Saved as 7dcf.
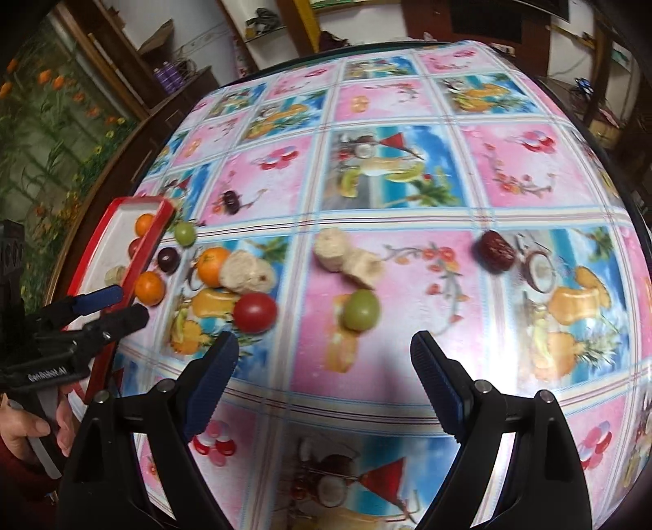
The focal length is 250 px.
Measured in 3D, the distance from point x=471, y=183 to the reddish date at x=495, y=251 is 8 centimetres.
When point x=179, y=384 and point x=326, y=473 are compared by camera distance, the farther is point x=326, y=473.
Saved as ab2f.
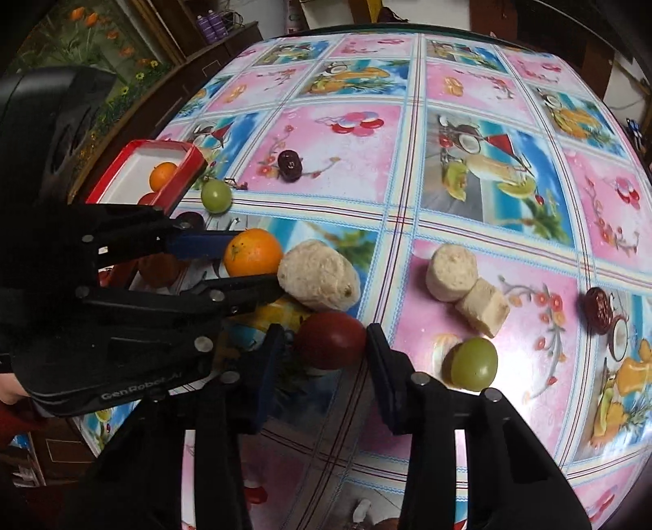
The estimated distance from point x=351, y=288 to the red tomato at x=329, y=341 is 3 centimetres.
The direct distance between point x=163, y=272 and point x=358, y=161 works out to 17 centimetres.
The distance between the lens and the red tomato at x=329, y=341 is 10 centimetres.
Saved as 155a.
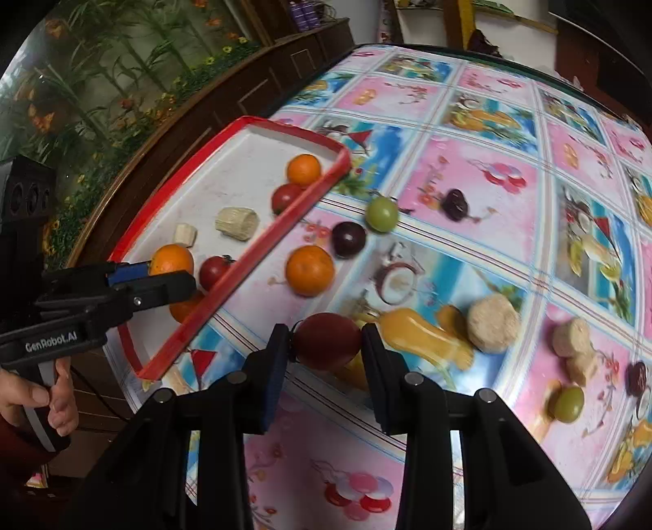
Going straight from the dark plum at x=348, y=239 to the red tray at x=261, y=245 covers 7 centimetres.
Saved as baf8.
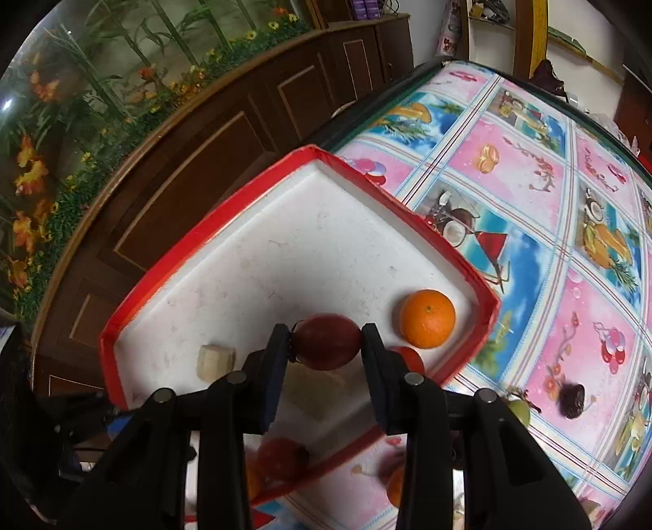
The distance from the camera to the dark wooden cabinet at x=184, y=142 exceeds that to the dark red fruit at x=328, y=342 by 54 centimetres.
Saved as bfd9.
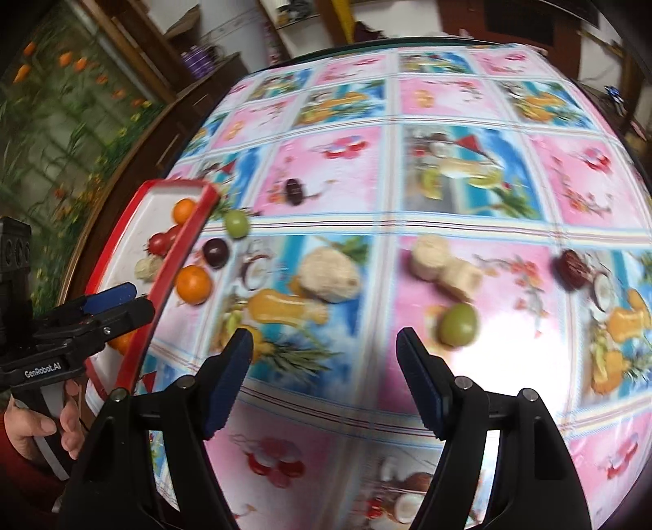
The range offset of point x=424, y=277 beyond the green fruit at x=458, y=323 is 3 centimetres.
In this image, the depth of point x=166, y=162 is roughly 99 centimetres.
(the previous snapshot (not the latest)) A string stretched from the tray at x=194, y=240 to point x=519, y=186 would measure 31 centimetres.
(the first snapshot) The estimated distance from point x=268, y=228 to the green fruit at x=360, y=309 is 12 centimetres.
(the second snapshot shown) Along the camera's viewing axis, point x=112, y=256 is 10 centimetres out.
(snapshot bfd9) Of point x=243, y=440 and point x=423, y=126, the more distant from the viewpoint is point x=423, y=126.
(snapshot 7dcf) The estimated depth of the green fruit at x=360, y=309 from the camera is 14 centimetres.
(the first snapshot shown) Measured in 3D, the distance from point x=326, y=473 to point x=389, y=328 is 10 centimetres.
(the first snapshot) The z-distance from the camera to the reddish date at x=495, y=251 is 14 centimetres.
